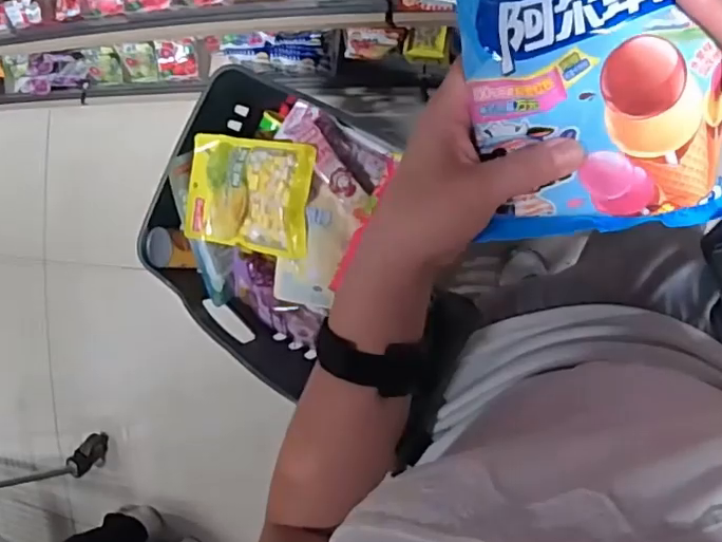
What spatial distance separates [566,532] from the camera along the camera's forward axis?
226 mm

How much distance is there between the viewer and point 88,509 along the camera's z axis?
168.2 centimetres

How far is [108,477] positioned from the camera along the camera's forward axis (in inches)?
64.51

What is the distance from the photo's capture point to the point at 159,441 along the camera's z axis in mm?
1593

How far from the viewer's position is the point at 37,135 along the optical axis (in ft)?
5.195

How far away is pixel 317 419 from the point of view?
0.389 metres

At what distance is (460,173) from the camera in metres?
0.314
